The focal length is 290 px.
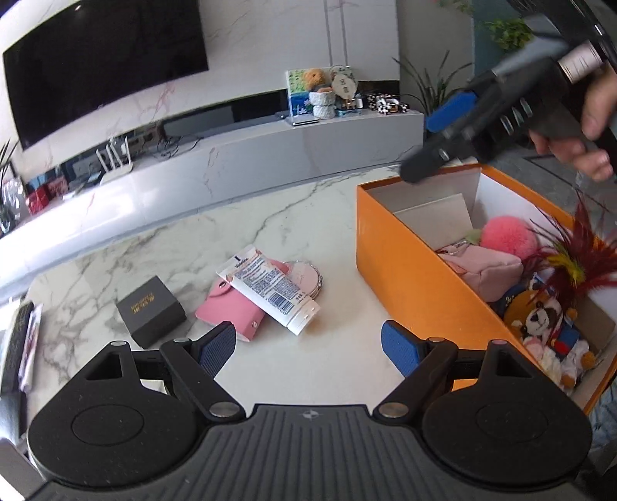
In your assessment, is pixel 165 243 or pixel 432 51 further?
pixel 432 51

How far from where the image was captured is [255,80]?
1.248 metres

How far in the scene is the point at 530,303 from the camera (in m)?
0.205

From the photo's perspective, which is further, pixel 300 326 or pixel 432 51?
pixel 432 51

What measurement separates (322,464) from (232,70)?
5.067 ft

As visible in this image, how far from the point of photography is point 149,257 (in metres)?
0.408

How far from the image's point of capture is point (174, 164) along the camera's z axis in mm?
1158

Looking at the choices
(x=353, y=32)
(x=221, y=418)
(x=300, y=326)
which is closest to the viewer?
(x=221, y=418)

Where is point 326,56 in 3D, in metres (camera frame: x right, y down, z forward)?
(0.087, -1.081, 1.273)

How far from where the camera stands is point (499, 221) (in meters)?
0.290

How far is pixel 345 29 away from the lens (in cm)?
119.5

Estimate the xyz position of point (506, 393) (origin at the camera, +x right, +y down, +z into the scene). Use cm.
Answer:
(5.6, 3.8, 6.1)

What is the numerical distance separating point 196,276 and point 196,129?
49.94 inches

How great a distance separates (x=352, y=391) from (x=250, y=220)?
1.040 feet

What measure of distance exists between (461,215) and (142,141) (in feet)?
4.797

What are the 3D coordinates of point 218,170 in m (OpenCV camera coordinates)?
(-0.426, -0.410, 1.249)

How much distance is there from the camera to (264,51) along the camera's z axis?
1.169 m

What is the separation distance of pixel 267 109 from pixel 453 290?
1.529m

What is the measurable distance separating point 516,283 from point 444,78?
1835 mm

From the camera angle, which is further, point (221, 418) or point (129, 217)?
point (129, 217)

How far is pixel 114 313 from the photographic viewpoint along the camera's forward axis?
0.320 m

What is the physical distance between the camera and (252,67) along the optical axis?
1.203m

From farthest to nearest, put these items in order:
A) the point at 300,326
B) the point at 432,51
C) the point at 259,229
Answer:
1. the point at 432,51
2. the point at 259,229
3. the point at 300,326
